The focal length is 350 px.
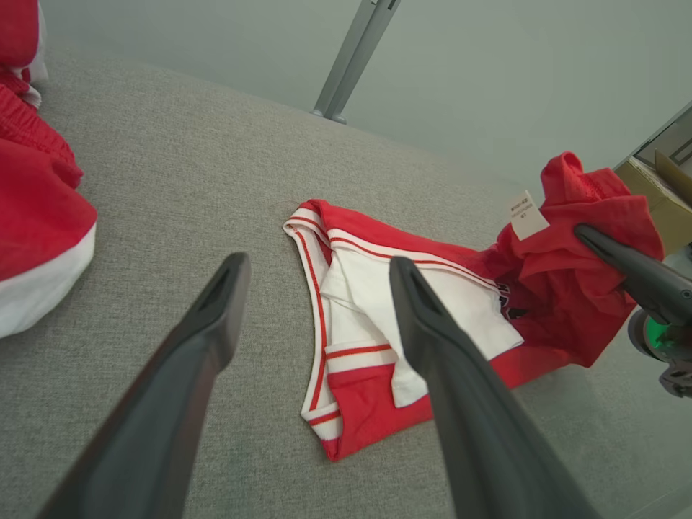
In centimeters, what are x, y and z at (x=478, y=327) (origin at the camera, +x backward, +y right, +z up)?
(-28.6, 10.2, -5.3)

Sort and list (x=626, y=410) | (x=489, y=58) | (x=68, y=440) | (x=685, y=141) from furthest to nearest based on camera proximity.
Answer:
(x=685, y=141) > (x=489, y=58) > (x=626, y=410) > (x=68, y=440)

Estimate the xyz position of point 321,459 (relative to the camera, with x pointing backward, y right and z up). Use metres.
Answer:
(-0.182, -0.012, -0.102)

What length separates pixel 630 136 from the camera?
0.962 m

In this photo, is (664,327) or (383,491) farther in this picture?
(664,327)

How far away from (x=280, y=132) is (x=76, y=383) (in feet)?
0.892

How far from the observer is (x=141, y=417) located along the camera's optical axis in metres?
0.059

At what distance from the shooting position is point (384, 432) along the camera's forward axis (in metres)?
0.203

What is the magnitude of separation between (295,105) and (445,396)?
0.686m

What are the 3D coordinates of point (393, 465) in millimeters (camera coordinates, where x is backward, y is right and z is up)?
(-199, 26, -113)

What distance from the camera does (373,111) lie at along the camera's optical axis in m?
0.727

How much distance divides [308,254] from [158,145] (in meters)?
0.137

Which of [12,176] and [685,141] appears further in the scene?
[685,141]

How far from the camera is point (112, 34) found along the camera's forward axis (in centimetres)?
48.8

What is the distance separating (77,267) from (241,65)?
55.8 cm

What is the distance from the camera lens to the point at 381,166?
391 mm

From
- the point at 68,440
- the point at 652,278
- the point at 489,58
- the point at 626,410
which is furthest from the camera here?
the point at 489,58

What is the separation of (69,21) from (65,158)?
1.643 feet

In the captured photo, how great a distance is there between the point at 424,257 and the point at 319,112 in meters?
0.497

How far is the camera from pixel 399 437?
8.24 inches

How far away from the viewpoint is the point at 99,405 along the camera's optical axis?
0.142 metres

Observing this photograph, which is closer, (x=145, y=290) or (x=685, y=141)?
(x=145, y=290)

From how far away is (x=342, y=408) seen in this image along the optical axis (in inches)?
7.63
